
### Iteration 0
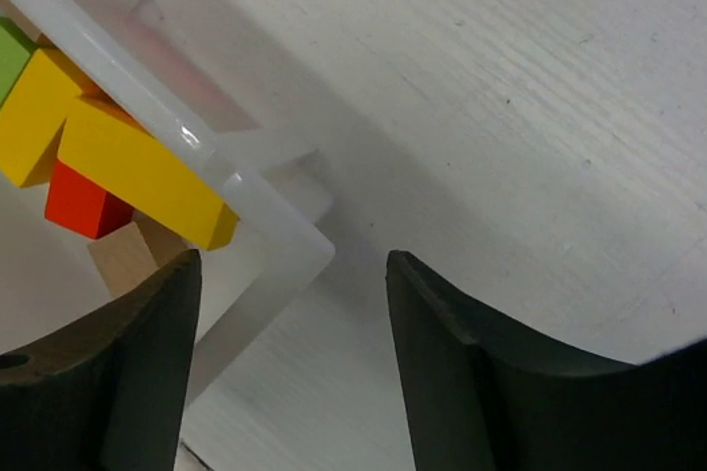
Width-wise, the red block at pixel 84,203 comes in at 30 mm.

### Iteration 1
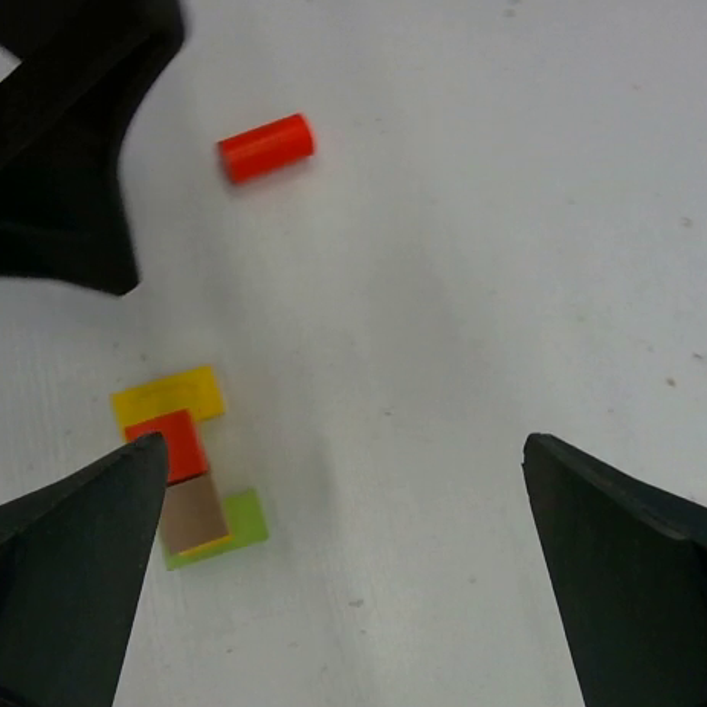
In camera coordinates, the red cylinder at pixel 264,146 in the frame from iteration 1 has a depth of 325 mm.
